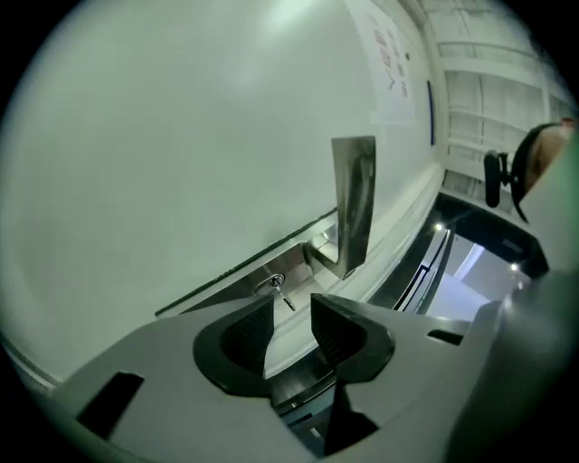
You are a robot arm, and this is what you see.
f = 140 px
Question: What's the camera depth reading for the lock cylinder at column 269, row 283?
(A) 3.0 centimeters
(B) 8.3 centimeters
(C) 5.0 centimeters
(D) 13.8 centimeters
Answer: D

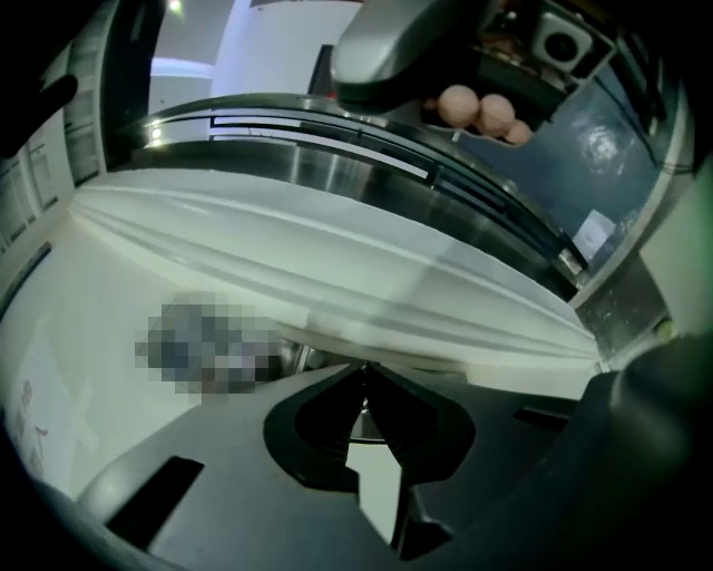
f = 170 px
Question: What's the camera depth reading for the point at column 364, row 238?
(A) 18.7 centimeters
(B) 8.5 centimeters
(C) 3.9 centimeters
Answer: A

